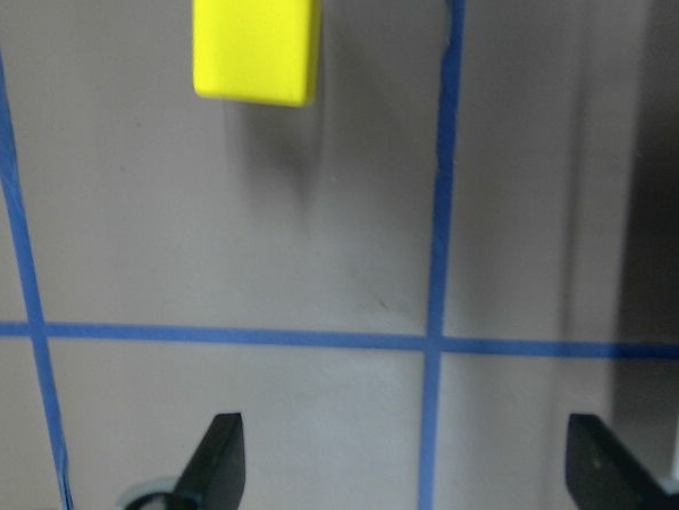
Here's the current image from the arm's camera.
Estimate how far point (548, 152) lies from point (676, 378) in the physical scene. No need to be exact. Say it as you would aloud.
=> sixteen centimetres
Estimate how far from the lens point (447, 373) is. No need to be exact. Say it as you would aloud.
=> thirty-one centimetres
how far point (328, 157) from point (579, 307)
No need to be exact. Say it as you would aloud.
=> seventeen centimetres
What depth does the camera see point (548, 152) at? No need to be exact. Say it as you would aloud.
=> twenty-eight centimetres
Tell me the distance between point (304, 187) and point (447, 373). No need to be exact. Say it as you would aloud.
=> fourteen centimetres
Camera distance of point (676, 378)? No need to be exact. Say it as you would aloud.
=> thirty-one centimetres
